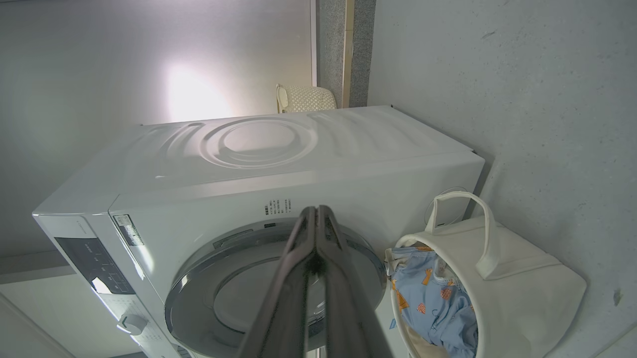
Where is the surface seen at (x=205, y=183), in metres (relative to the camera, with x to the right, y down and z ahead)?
(-0.187, 0.008, 0.417)

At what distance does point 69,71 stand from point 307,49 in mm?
1041

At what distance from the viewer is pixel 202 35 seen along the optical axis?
108.1cm

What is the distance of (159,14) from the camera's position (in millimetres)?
1004

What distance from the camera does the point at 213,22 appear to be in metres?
1.072

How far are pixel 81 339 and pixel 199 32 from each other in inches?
76.41

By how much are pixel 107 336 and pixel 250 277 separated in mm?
1754

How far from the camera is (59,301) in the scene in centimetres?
130.1

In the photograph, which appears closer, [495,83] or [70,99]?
[495,83]

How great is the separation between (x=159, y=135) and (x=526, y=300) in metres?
0.793

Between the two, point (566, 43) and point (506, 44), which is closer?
point (566, 43)

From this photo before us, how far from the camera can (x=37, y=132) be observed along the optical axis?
1.050 m

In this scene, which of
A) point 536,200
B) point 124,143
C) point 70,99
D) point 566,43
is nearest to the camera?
point 566,43

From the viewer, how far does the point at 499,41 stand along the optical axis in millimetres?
459

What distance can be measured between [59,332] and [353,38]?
7.501 feet

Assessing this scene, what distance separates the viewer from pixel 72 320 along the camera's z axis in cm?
137.6

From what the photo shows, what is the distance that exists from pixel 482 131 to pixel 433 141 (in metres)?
0.101

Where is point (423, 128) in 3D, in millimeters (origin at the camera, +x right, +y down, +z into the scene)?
(290, -137, 655)

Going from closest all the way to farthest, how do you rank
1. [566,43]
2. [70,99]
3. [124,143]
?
[566,43] < [124,143] < [70,99]

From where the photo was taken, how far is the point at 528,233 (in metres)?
0.454

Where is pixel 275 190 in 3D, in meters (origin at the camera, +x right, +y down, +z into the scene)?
(-0.067, 0.020, 0.418)

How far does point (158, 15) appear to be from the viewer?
1004 millimetres

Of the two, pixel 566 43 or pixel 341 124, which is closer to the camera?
pixel 566 43
